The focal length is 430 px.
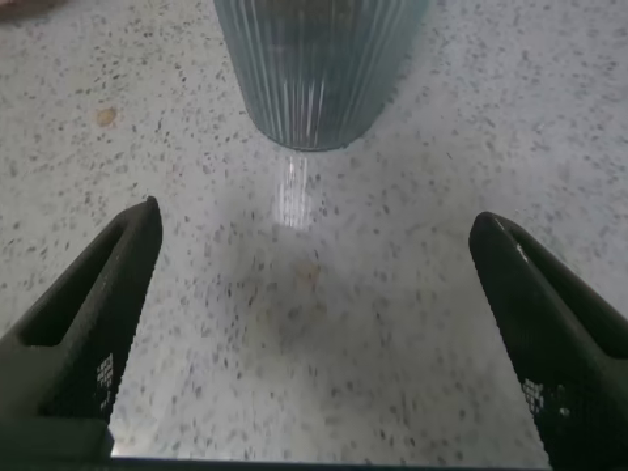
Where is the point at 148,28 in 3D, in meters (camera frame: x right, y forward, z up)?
(-0.093, 0.231, 0.116)

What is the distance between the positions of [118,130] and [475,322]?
7.76 inches

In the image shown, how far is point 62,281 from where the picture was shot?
0.083 m

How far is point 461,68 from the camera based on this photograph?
0.234 meters

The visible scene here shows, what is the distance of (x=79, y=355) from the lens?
71mm

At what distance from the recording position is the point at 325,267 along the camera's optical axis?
198mm

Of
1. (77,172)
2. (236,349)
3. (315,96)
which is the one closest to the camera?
(315,96)

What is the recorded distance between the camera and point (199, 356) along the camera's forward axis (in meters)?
0.183

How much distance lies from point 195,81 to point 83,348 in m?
0.183

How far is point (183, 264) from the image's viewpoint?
194mm

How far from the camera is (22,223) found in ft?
0.640

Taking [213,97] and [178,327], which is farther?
[213,97]

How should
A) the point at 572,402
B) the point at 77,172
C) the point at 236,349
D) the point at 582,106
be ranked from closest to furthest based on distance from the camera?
the point at 572,402 → the point at 236,349 → the point at 77,172 → the point at 582,106

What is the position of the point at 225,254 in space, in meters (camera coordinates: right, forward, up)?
(-0.042, 0.197, -0.009)

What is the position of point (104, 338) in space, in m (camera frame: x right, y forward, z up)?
(-0.042, 0.081, -0.020)

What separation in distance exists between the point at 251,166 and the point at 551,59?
17.2 cm

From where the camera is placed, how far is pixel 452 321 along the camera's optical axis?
0.194 meters

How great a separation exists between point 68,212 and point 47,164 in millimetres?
30

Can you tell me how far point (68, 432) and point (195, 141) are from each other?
174mm

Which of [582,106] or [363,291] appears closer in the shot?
[363,291]

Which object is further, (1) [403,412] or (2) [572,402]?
(1) [403,412]

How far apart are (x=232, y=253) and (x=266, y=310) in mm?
31

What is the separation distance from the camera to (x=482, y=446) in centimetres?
17.9
